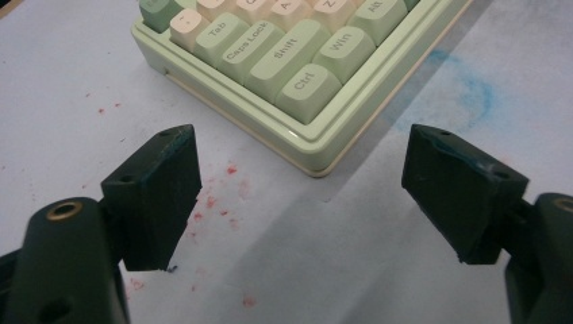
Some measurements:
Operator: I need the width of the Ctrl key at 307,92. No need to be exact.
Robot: It measures about 2 centimetres.
